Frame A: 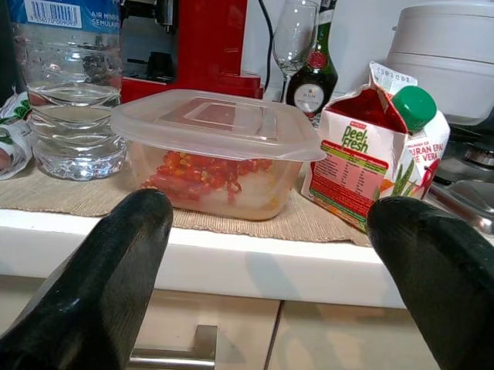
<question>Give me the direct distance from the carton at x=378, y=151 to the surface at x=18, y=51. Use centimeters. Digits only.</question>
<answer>23</answer>
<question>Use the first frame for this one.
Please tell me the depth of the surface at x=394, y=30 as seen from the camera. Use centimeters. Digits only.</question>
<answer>65</answer>
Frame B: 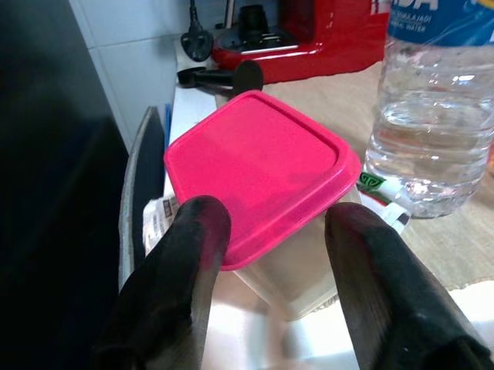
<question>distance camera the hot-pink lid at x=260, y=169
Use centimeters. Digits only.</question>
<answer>13</answer>
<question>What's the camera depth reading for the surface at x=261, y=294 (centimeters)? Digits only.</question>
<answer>14</answer>
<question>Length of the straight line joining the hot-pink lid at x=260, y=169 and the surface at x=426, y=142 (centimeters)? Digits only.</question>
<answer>9</answer>
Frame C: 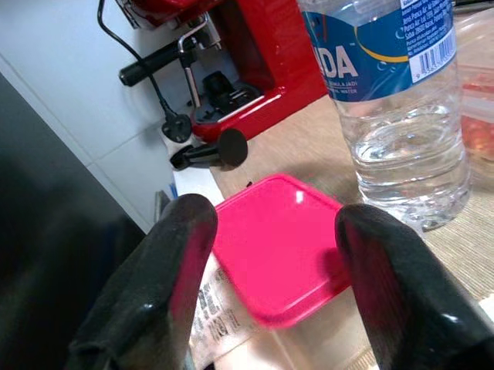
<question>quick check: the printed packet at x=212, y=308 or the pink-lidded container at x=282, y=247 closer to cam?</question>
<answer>pink-lidded container</answer>
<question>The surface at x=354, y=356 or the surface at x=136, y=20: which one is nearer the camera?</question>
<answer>surface at x=354, y=356</answer>
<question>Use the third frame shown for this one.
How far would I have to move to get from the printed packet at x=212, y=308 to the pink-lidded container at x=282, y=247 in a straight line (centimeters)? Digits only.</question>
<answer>10</answer>
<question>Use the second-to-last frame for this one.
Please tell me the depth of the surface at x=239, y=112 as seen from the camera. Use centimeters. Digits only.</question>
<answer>17</answer>
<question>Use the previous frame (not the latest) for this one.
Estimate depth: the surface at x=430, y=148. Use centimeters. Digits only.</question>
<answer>16</answer>
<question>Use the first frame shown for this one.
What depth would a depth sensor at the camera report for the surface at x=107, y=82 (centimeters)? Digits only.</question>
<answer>21</answer>
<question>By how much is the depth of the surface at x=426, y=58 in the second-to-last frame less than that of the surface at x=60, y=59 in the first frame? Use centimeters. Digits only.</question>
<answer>6</answer>
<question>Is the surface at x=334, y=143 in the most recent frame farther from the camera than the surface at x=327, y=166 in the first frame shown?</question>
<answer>yep</answer>
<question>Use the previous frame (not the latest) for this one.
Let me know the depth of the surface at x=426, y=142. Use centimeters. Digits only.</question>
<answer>15</answer>
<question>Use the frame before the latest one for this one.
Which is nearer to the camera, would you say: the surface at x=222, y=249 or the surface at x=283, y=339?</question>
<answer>surface at x=222, y=249</answer>
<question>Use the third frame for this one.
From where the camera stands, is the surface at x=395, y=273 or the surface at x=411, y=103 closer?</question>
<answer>surface at x=395, y=273</answer>
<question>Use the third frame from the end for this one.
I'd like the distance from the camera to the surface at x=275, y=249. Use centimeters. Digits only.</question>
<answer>19</answer>
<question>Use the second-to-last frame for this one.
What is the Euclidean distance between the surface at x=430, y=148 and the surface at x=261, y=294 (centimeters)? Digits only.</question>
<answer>11</answer>
